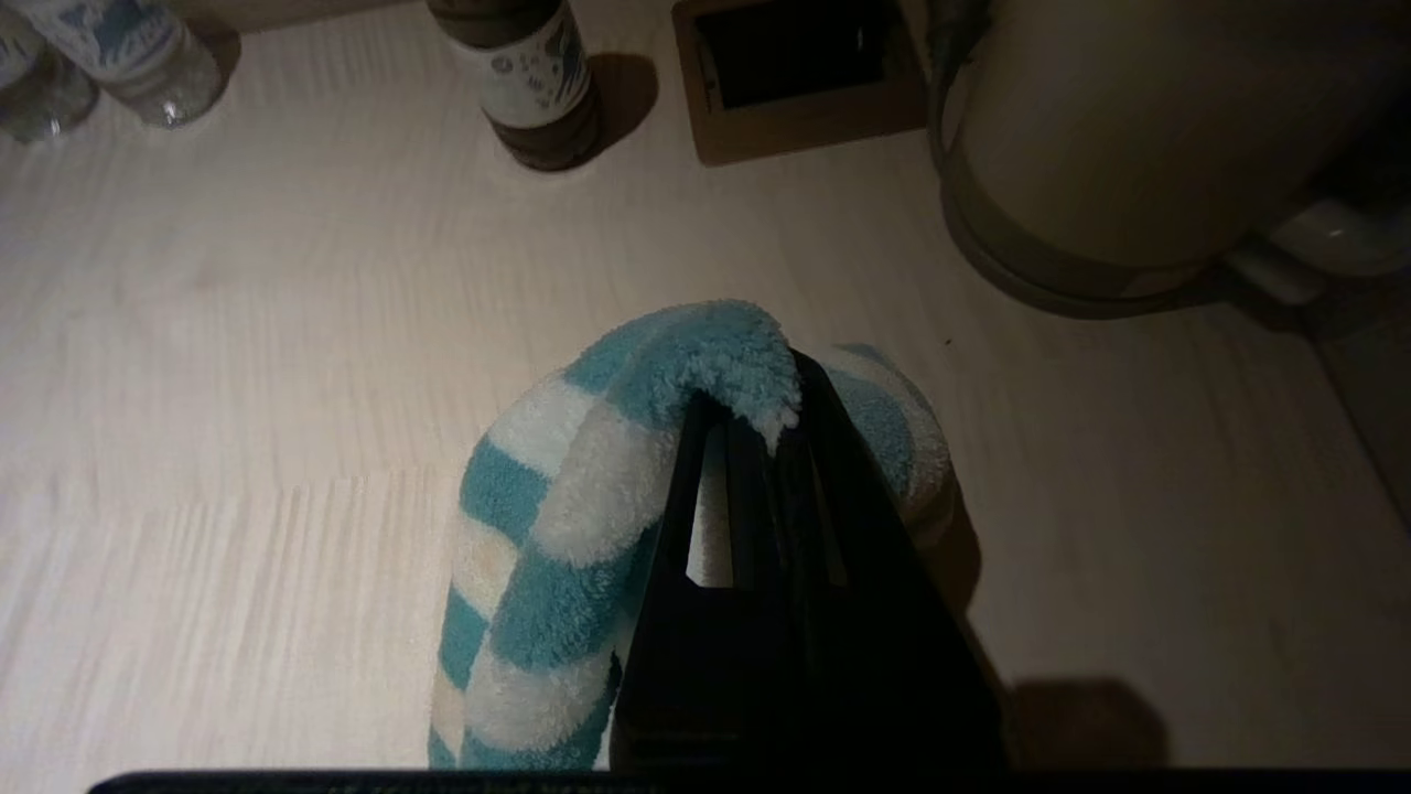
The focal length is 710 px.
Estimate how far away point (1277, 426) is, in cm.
32.0
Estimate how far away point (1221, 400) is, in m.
0.327
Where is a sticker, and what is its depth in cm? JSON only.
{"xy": [531, 73], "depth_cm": 34.8}
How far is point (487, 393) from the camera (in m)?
0.369
